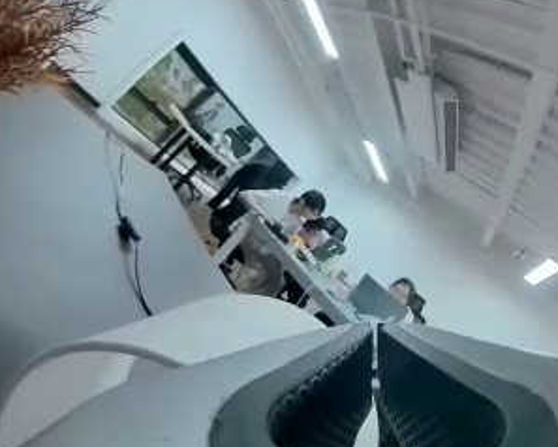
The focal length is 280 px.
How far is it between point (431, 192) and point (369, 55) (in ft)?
8.596

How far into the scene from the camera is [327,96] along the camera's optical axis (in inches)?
154.90

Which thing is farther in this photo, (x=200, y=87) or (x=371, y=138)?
(x=371, y=138)

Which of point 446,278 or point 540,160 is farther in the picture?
point 446,278

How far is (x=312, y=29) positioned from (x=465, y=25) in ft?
6.846

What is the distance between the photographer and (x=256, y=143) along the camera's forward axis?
4.473 m

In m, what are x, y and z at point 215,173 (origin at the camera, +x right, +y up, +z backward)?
(-0.823, 0.614, -3.695)

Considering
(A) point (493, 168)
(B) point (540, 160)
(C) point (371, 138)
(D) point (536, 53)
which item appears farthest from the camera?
(C) point (371, 138)

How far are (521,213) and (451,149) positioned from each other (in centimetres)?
145.8

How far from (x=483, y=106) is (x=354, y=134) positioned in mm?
2553

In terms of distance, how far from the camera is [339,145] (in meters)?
4.737

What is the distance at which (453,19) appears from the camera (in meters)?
1.641

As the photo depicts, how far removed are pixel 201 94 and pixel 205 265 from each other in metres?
3.750

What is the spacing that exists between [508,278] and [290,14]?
16.090 feet

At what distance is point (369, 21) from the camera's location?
2.120 m

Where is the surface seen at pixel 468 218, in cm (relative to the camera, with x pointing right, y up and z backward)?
(301.9, -1.1, -392.4)

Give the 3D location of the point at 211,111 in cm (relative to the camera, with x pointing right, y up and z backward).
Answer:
(-104.5, 158.9, -407.6)

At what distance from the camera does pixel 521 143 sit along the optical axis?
1.889 metres

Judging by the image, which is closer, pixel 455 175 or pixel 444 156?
pixel 444 156

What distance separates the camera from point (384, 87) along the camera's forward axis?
288.3 cm

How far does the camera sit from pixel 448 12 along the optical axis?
163.2 centimetres

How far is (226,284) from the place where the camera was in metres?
0.754

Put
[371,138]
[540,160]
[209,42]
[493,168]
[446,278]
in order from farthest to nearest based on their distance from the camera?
[371,138]
[446,278]
[209,42]
[493,168]
[540,160]
